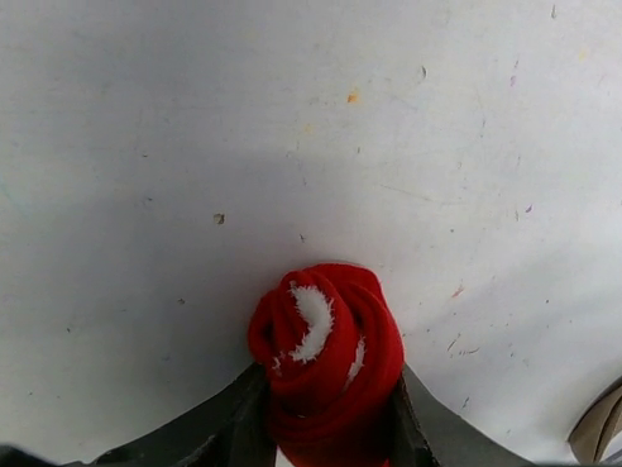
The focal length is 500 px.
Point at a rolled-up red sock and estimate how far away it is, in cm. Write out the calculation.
Position in the image: (324, 336)
Edges: (268, 377), (393, 389)
Size in the image = sqrt((393 - 268)**2 + (389 - 377)**2) = 126 px
Real size ~ 3.1 cm
Depth = focal length * real size / size in the image = 500 * 3.1 / 126 = 12.3 cm
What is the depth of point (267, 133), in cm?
11.2
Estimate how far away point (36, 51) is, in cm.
8.1
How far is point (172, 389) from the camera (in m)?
0.135
